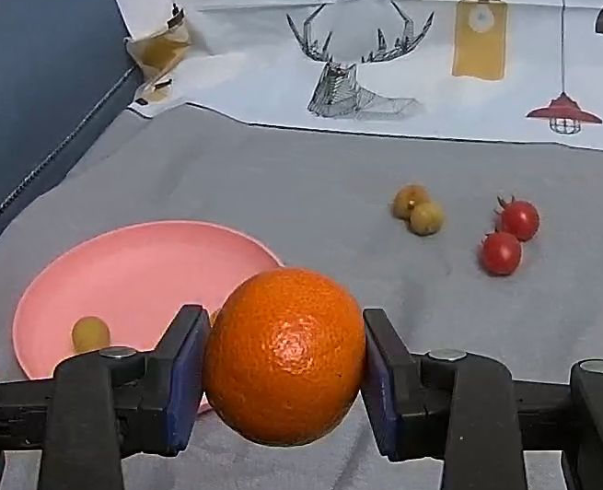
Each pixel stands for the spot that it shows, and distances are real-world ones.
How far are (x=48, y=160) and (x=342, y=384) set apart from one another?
58.0cm

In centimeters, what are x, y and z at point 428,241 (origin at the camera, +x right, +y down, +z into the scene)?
(10.3, -0.2, 55.5)

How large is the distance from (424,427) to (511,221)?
467mm

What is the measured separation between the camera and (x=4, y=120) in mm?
565

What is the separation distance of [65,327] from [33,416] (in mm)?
414

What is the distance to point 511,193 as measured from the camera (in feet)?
1.937

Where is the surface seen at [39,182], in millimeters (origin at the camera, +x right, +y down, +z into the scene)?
(-249, -55, 620)

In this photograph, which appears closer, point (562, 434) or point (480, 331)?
point (562, 434)

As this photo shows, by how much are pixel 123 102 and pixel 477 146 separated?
40.5 centimetres

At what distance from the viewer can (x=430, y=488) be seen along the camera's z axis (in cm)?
36.6

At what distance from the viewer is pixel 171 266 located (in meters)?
0.534

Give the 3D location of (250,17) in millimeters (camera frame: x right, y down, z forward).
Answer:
(-63, -283, 827)

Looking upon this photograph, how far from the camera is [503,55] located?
754mm

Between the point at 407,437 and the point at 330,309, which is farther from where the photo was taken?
the point at 330,309

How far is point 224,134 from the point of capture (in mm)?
705

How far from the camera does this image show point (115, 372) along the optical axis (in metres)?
0.099

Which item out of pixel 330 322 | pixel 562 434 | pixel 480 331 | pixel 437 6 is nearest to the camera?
pixel 562 434

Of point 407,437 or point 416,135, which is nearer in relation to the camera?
point 407,437

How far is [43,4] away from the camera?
674 mm

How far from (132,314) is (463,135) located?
0.375 meters

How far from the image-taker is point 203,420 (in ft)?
1.383

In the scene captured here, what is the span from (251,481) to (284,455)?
2.7 centimetres

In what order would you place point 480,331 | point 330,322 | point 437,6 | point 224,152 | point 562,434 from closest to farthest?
point 562,434 < point 330,322 < point 480,331 < point 224,152 < point 437,6
